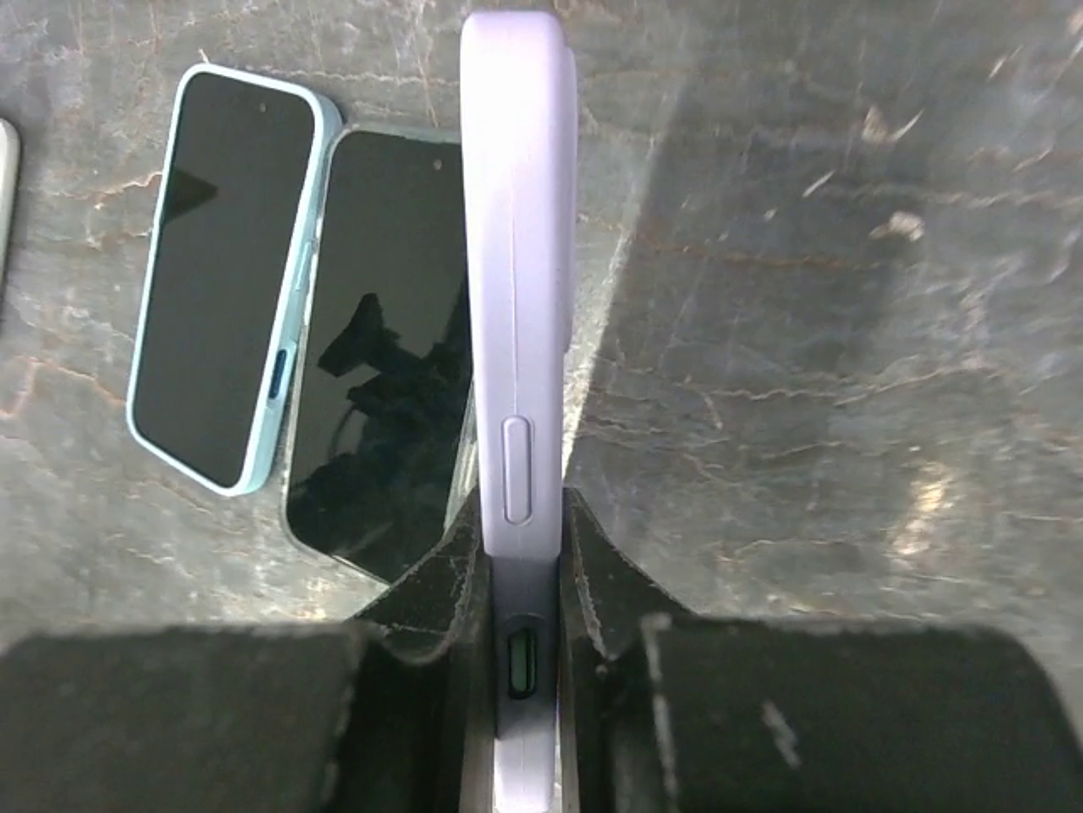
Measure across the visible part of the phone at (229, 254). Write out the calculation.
Real span ≈ 15.0 cm
Endpoints: (186, 473), (265, 78)
Span in the image = √((265 - 186)² + (473 - 78)²) = 403 px
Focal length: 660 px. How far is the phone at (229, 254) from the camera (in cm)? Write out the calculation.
Depth = focal length · real span / span in the image = 660 · 15.0 / 403 = 24.6 cm
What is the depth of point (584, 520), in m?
0.119
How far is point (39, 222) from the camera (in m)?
0.305
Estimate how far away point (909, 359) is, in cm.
16.1
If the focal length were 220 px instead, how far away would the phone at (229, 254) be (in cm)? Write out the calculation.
Depth = focal length · real span / span in the image = 220 · 15.0 / 403 = 8.2 cm
